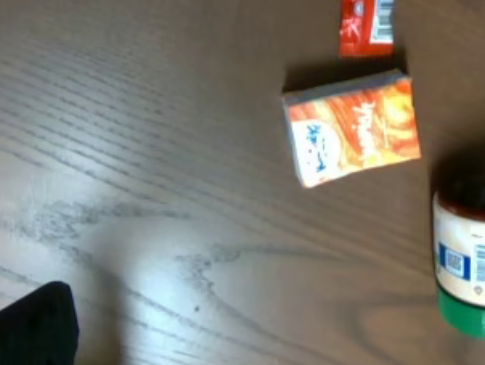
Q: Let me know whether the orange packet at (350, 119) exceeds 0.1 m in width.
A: nope
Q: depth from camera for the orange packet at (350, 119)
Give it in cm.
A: About 29.3 cm.
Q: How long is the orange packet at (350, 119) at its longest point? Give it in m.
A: Maybe 0.072 m.
